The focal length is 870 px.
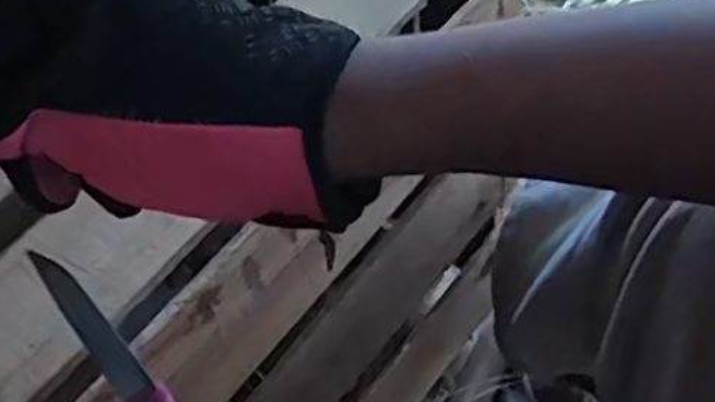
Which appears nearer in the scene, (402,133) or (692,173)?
(402,133)

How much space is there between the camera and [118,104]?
0.246m

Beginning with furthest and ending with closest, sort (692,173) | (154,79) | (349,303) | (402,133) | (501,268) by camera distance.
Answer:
(501,268) → (349,303) → (692,173) → (402,133) → (154,79)

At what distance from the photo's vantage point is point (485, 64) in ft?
0.881

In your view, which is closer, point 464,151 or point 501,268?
point 464,151

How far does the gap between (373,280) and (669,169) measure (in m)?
0.319

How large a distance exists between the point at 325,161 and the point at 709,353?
172mm

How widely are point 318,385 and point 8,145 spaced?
1.255ft

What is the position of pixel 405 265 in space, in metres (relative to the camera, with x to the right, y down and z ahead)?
(0.033, 0.045, 0.621)

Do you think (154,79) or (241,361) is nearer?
(154,79)

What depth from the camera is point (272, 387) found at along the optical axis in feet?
1.797

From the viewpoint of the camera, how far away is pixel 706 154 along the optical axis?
0.996 feet

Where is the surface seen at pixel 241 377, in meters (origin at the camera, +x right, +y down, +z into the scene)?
(-0.068, 0.102, 0.502)

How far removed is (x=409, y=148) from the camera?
278 millimetres

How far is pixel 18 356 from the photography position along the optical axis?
16.40 inches

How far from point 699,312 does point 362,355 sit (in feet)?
1.060

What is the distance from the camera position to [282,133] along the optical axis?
251 millimetres

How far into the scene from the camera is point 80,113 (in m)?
0.247

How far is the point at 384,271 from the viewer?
608 mm

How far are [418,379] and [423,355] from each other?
0.029 m

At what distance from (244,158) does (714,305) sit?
188mm

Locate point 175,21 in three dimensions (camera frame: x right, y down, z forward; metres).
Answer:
(-0.053, -0.052, 0.247)

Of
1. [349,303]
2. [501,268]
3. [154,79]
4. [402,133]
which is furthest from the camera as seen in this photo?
[501,268]
